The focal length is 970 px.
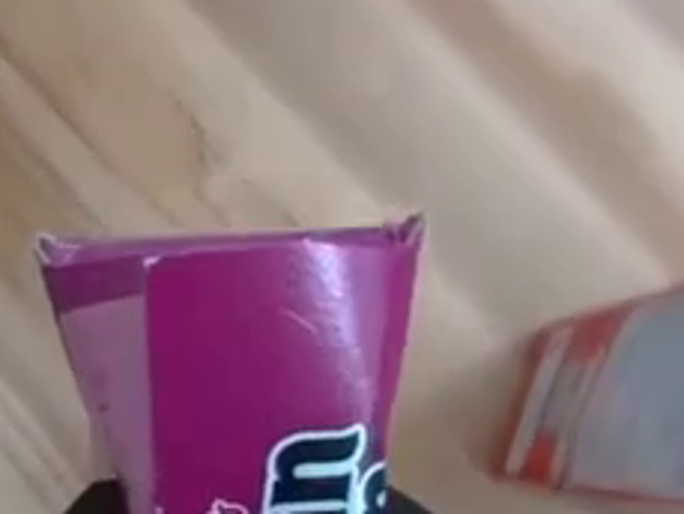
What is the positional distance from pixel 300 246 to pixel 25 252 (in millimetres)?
191

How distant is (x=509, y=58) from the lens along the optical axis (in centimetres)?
28.6

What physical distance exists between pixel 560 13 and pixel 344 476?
230 mm

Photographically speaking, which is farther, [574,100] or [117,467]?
[574,100]

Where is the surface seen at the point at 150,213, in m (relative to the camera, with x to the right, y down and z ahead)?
(-0.053, -0.012, 0.265)

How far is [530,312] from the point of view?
0.275m

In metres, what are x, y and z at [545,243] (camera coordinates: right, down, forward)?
(0.053, -0.003, 0.279)

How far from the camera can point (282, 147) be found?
27.3cm

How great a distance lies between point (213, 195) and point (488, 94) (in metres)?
0.080

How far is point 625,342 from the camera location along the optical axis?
7.88 inches

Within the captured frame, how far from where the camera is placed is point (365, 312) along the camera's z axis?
0.285 feet

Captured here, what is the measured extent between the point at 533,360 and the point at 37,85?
152 mm

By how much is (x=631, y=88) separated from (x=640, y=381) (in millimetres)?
125

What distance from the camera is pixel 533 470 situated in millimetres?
230

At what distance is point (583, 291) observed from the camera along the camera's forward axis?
0.913 ft

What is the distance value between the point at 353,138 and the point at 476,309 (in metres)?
0.057

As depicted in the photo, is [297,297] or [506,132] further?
[506,132]

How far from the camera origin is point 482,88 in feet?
0.932

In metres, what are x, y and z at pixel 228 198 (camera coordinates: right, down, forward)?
(-0.032, -0.016, 0.269)

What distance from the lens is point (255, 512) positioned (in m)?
0.082

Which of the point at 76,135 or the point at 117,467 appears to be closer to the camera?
the point at 117,467
